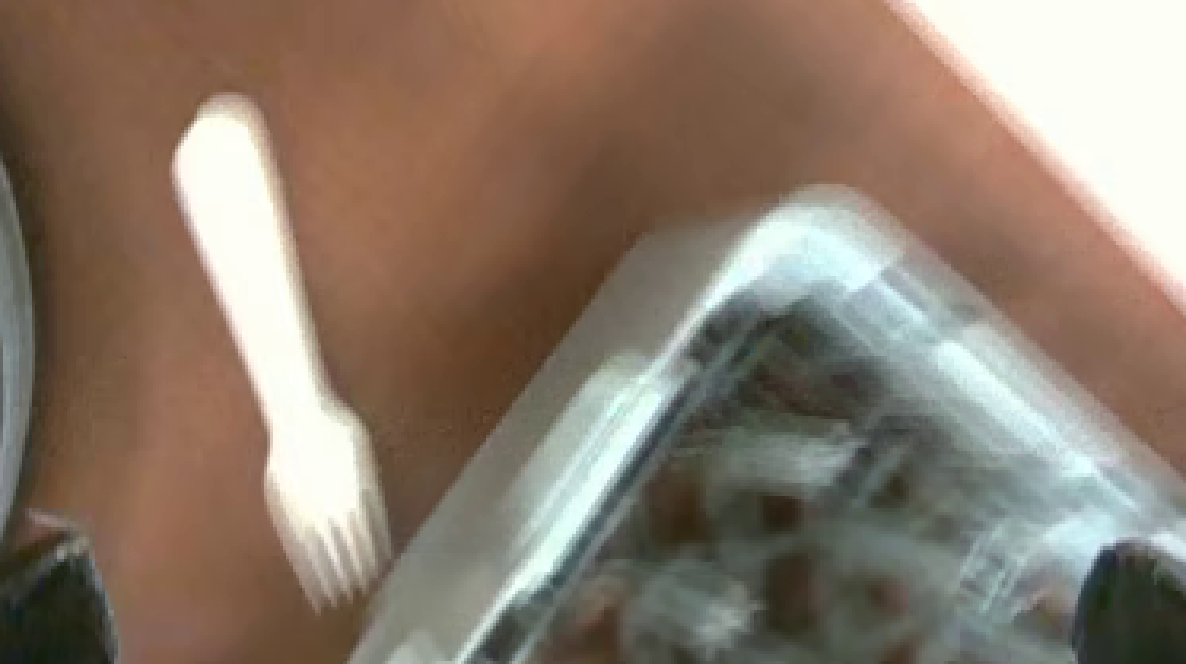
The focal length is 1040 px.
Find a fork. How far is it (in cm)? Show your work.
Location: (325, 503)
Endpoints: (199, 112), (357, 592)
Size in the image = sqrt((357 - 199)**2 + (592 - 112)**2) = 505 px
True size ~ 17.1 cm
Distance from the camera = focal length * true size / size in the image = 1040 * 17.1 / 505 = 35.2 cm
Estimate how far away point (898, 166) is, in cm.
42.9
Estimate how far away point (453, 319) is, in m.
0.367
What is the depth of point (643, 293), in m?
0.336
